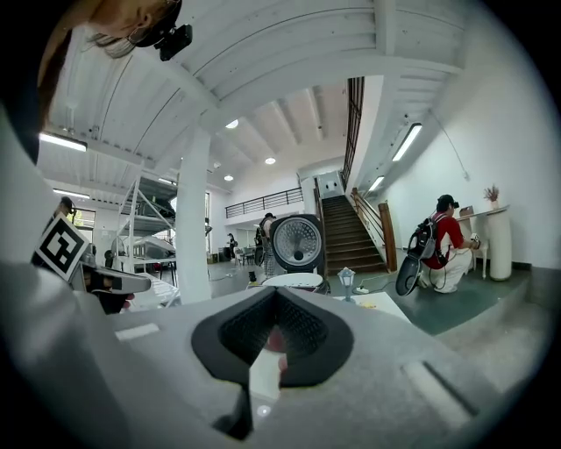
Can you tell if the spot at pixel (388, 134) is closer to the camera than the spot at pixel (239, 201)? (yes/no)
=> Yes.
Could you check if the spot at pixel (247, 181) is closer to the camera than 6 metres? (yes/no)
=> No.
Ranking the spot at pixel (262, 201) and the spot at pixel (302, 261) by distance from the camera, which comes out farther?
=> The spot at pixel (262, 201).
What distance is the spot at pixel (250, 203) from the camera at, in metres? Roughly is fine.
=> Approximately 7.3 metres.
